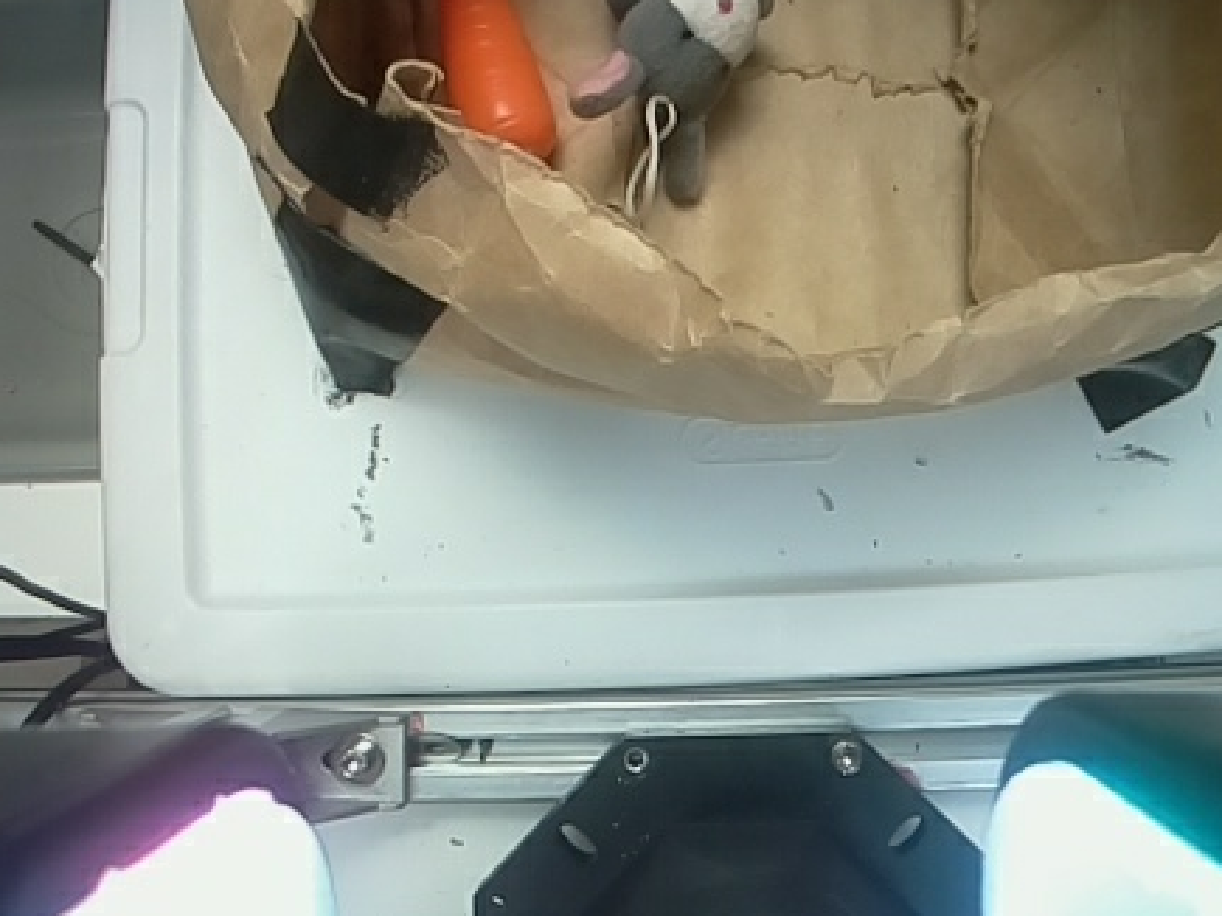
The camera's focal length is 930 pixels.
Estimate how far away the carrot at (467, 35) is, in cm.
27.6
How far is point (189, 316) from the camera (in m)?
0.294
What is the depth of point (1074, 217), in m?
0.284
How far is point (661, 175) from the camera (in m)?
0.286
